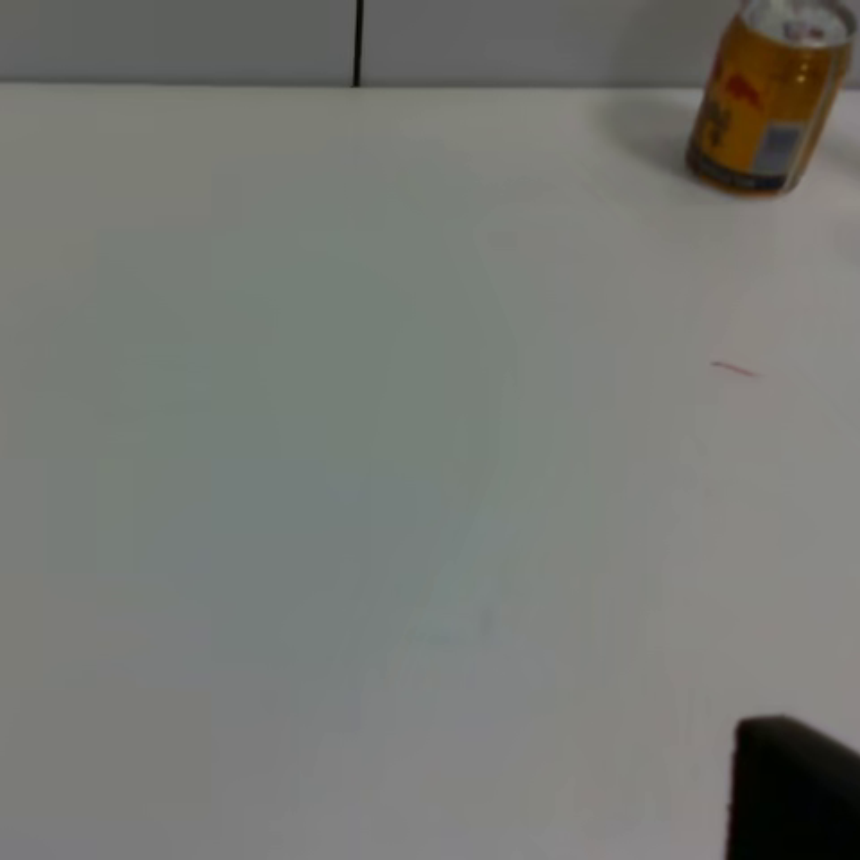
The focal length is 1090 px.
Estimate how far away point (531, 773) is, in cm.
33.5
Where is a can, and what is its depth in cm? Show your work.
Pixel: (782, 63)
Opposite edges: (712, 72), (828, 111)
Span in pixels = √((828 - 712)² + (111 - 72)²) = 122 px
Physical span ≈ 5.5 cm
Depth = focal length × physical span / span in pixels = 1090 × 5.5 / 122 = 49.1 cm
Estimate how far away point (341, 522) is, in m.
0.402
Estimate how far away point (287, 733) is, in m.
0.343
